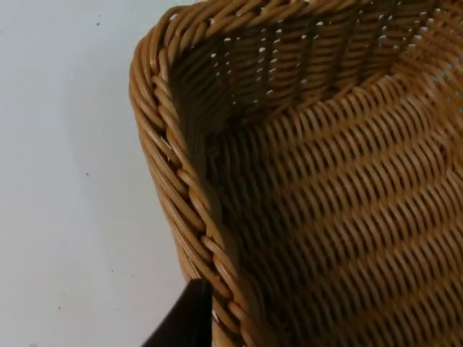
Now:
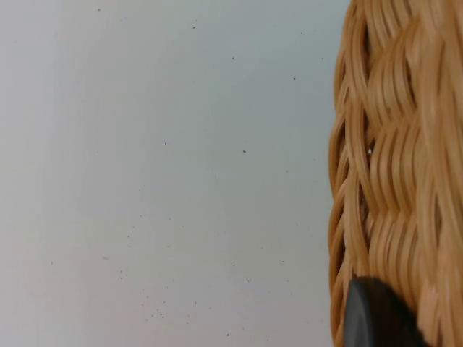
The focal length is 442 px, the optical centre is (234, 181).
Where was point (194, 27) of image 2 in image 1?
[98, 26]
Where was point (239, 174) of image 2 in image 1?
hidden
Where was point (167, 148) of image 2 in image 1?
[92, 181]
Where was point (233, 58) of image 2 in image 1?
hidden
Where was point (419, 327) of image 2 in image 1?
on the gripper
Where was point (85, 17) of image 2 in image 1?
out of view
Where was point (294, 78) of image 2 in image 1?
hidden
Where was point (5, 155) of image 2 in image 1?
out of view
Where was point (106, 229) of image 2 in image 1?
[28, 306]
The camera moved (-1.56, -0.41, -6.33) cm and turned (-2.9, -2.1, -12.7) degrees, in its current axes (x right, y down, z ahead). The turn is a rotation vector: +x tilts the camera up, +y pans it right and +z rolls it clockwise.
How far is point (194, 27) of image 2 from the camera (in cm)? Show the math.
Match in image 1: (98, 26)
Lens distortion: small
Corrected for the turn = (98, 26) rotated by (2.9, 2.1, 12.7) degrees = (153, -23)
Shift in y = -23 - 27 = -50 px
Pixels from centre = -23 - 181 = -204 px
Depth = (focal length * move down - pixels from centre * move ahead) / shift = (442 * (-0.41) - (-204) * (-6.33)) / (-50) = (-181.22 - 1291.32) / (-50) = -1472.54 / (-50) = 29.5 cm
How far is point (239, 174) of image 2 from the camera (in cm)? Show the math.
Match in image 1: hidden, so can't triangulate
Depth: about 28.5 cm
